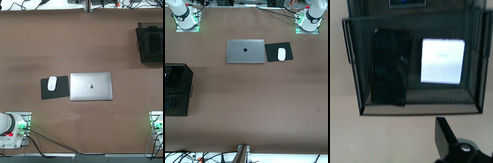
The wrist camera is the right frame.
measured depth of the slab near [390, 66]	35.5 cm
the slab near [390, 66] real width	6.8 cm
